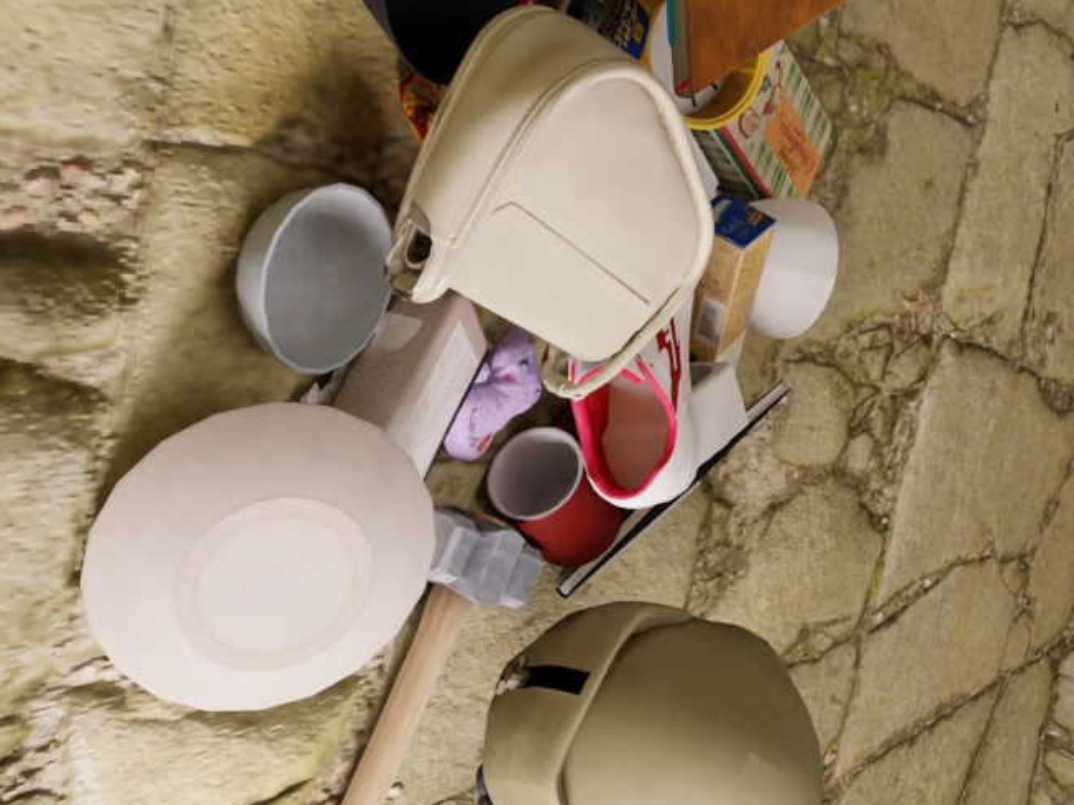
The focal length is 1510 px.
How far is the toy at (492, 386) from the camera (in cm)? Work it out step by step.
Edges: (524, 331), (454, 459)
Physical size ≈ 9.8 cm
Size in the image = √((524 − 454)² + (459 − 331)²) = 146 px
Distance from the camera = focal length × physical size ÷ size in the image = 1510 × 9.8 ÷ 146 = 101.4 cm
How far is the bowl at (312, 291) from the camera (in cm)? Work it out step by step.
Edges: (313, 186), (312, 375)
Physical size ≈ 10.4 cm
Size in the image = √((313 − 312)² + (375 − 186)²) = 189 px
Distance from the camera = focal length × physical size ÷ size in the image = 1510 × 10.4 ÷ 189 = 83.1 cm
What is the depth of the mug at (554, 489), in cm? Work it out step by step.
Edges: (509, 438), (590, 561)
Physical size ≈ 10.6 cm
Size in the image = √((590 − 509)² + (561 − 438)²) = 147 px
Distance from the camera = focal length × physical size ÷ size in the image = 1510 × 10.6 ÷ 147 = 108.9 cm
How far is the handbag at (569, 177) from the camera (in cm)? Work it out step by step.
Edges: (582, 22), (407, 300)
Physical size ≈ 19.4 cm
Size in the image = √((582 − 407)² + (300 − 22)²) = 328 px
Distance from the camera = focal length × physical size ÷ size in the image = 1510 × 19.4 ÷ 328 = 89.3 cm
